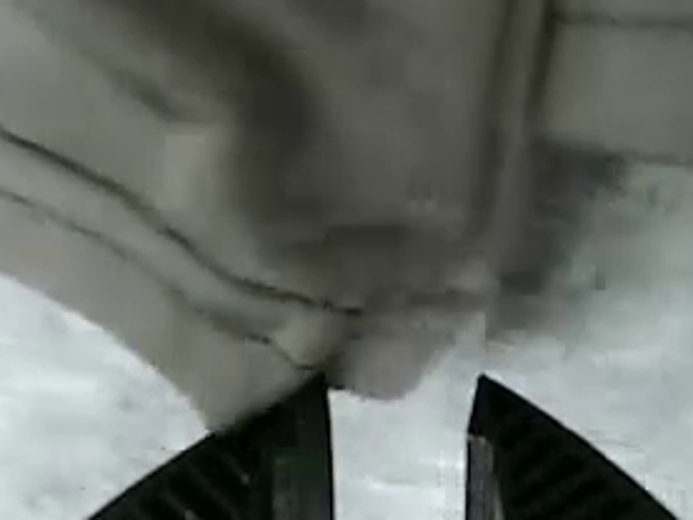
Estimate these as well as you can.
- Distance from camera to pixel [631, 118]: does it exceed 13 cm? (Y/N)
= N
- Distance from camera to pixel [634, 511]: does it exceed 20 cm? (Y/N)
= N
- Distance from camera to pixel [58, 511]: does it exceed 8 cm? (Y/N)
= Y
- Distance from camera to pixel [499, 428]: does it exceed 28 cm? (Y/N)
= N
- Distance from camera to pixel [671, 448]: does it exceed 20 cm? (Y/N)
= N
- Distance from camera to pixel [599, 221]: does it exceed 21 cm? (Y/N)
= N
